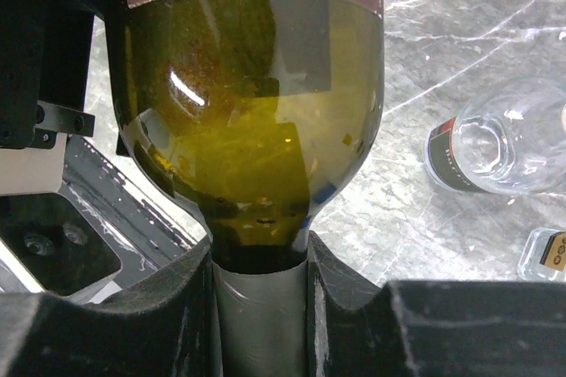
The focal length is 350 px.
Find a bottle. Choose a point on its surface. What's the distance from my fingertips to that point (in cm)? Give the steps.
Where the fingertips would meet: pixel (269, 235), depth ~ 14.9 cm
Bottle: pixel (510, 149), depth ~ 25.0 cm
Ahead = object depth - fingertip depth = 25.0 - 14.9 = 10.1 cm
Right of the fingertips ~ 17.0 cm
Down from the fingertips ~ -4.9 cm
Straight-line distance = sqrt(ahead**2 + right**2 + down**2) = sqrt(10.1**2 + 17.0**2 + (-4.9)**2) = 20.4 cm
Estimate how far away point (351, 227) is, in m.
0.416
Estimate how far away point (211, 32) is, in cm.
7.4
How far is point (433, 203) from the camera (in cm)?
40.1
